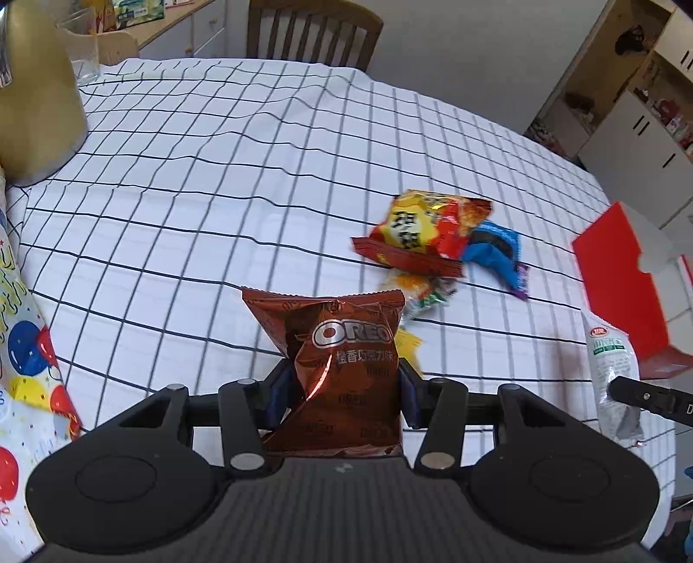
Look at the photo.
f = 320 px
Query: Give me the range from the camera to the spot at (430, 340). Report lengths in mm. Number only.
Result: 259
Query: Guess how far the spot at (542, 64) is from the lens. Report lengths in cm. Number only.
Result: 82.4
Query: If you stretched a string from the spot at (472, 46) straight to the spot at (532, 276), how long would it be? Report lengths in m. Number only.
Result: 1.000
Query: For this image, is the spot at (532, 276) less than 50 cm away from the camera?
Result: Yes.
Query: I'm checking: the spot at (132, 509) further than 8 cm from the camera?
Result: No.
